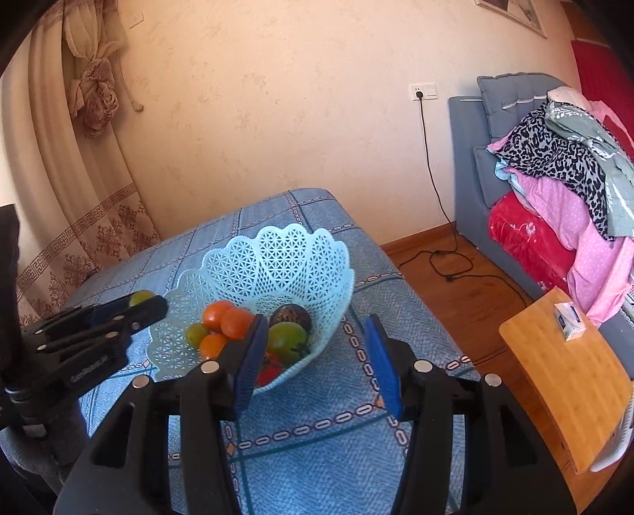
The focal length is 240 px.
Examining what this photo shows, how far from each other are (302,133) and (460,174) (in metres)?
0.92

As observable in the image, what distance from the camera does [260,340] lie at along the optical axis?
4.17 inches

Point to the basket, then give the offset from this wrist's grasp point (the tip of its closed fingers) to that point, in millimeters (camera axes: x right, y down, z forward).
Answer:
[277,258], offset (-44, -38, 162)

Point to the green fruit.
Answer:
(141, 296)

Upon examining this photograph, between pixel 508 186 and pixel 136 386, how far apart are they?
4.623 ft

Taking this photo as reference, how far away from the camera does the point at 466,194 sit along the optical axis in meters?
1.18

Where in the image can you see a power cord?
(456, 258)

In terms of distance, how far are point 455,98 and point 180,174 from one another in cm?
148.2

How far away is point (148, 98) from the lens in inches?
29.57

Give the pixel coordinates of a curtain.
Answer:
[79,159]

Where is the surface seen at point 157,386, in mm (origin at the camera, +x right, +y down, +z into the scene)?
(-57, 46, 66)

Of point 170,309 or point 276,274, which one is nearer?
point 170,309

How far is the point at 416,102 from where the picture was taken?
3.233 ft

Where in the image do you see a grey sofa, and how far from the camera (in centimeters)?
(472, 159), 102.7 centimeters

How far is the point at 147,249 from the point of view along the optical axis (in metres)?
0.55

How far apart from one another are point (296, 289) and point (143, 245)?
46.00 inches

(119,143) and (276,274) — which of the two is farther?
(119,143)

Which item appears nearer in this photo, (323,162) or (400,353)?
(400,353)

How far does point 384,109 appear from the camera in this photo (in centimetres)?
99.4

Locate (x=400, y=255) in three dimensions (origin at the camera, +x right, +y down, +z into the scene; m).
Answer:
(0.527, -0.024, 1.420)

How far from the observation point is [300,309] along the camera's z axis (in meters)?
0.22

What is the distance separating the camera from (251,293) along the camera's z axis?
0.944ft
